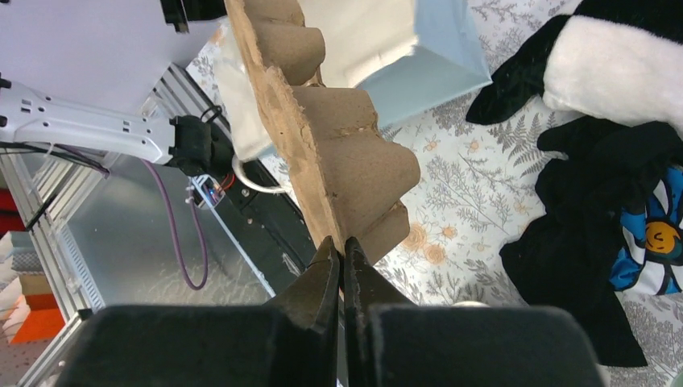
What's the camera's distance to the brown cardboard cup carrier at x=339, y=153? Reply in plain English.
=> Depth: 0.144 meters.
Point x=146, y=213 vs point x=647, y=101: is the first one farther from the camera? Reply YES or NO.
=> YES
How far do you reckon point x=348, y=284 is from the brown cardboard cup carrier at x=339, y=153? Reply in plain English.
=> The distance is about 0.065 meters.
i need the depth for point x=332, y=138
Reply in plain English.
=> Roughly 0.151 meters from the viewpoint.
Looking at this photo, what's the depth of point x=320, y=265? Reply in plain English.
=> Estimated at 0.104 meters.
What is the Euclidean distance between point x=325, y=291 and point x=320, y=265? Reply in plain English.
=> Straight line: 0.020 meters.
What distance is point x=325, y=291 from the camera at? Reply in plain English.
=> Looks like 0.085 meters.
Need the closer of point x=130, y=238 and point x=348, y=284 to the camera. Reply in plain English.
=> Point x=348, y=284 is the nearer one.
